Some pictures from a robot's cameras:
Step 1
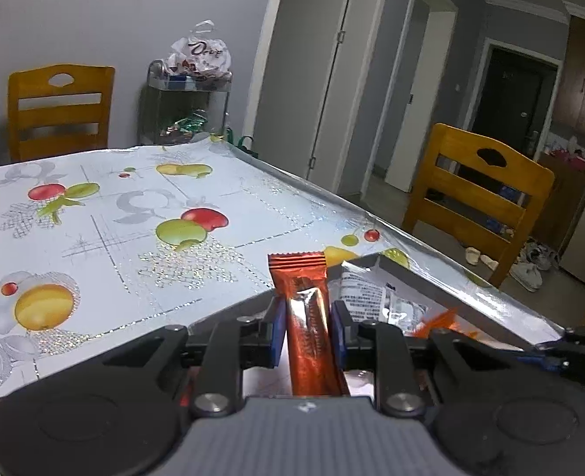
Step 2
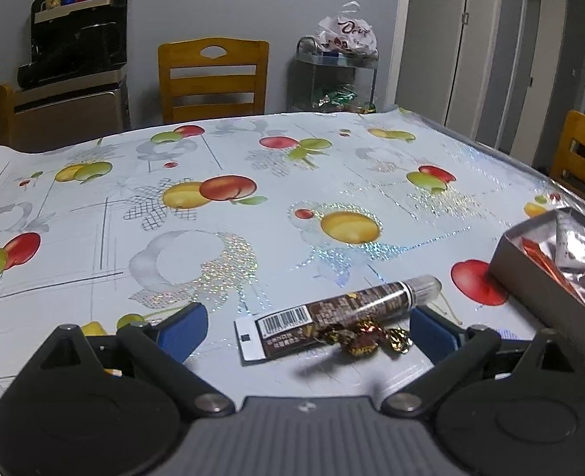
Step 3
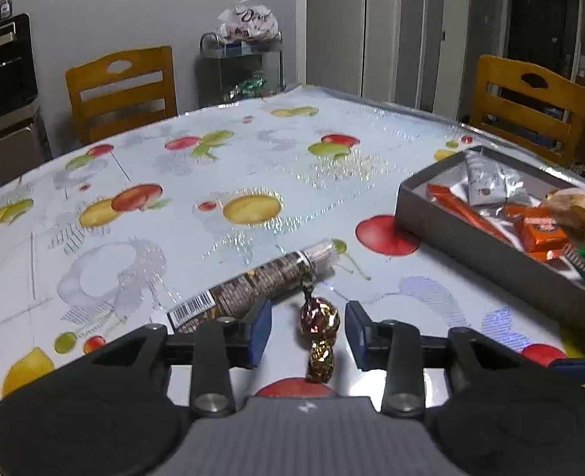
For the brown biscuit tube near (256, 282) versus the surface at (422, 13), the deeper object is the surface at (422, 13).
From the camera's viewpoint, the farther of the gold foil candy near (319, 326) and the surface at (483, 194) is the surface at (483, 194).
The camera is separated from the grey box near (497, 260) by 0.204 m.
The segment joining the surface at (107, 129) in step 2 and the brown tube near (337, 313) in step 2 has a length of 0.979 m.
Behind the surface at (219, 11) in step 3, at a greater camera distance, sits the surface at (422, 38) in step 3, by 0.924 m.
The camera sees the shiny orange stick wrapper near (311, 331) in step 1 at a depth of 0.139 m.
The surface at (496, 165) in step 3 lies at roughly 0.294 m from the camera.
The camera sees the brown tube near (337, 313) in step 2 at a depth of 0.189 m.
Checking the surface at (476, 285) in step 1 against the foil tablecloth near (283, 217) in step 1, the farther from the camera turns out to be the foil tablecloth near (283, 217) in step 1.
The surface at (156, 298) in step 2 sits 0.208 m from the camera.
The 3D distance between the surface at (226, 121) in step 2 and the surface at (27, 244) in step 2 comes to 0.397 m.
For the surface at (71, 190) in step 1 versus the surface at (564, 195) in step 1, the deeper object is the surface at (564, 195) in step 1.
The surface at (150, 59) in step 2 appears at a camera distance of 1.083 m.
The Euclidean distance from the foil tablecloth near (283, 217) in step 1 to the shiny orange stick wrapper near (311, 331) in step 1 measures 0.272 m.
